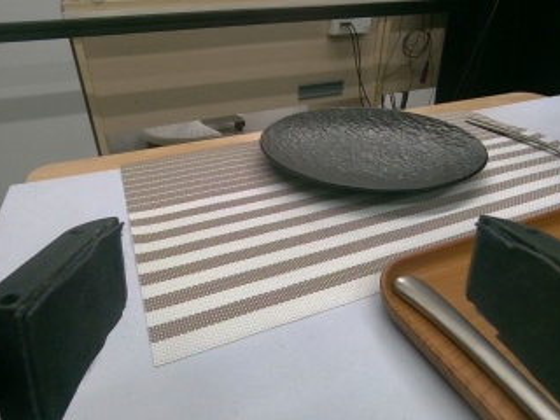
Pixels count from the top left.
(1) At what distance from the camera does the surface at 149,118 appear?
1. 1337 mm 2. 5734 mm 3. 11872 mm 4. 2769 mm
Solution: 1. 1337 mm
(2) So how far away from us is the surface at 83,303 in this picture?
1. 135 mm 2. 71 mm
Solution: 2. 71 mm
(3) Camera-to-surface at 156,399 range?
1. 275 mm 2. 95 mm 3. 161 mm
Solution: 3. 161 mm
